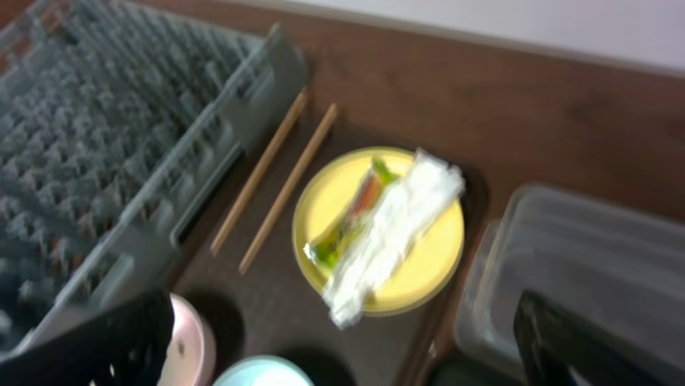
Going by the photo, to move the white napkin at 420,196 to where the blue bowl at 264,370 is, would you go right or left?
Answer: left
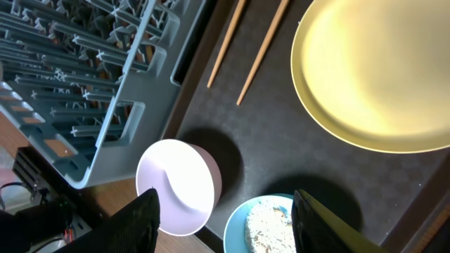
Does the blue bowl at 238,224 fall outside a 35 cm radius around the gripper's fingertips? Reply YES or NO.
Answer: NO
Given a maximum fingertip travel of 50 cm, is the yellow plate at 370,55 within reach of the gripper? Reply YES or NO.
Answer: YES
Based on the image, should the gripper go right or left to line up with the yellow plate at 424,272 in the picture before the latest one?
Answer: right
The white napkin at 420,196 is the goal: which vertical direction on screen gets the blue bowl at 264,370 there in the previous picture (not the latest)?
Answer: up
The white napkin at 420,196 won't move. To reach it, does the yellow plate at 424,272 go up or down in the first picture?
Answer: up
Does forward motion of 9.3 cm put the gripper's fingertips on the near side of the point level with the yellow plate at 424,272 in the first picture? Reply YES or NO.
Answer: YES
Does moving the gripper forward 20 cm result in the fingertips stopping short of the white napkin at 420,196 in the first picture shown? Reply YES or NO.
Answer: YES
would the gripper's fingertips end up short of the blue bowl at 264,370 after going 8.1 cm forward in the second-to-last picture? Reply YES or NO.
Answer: YES
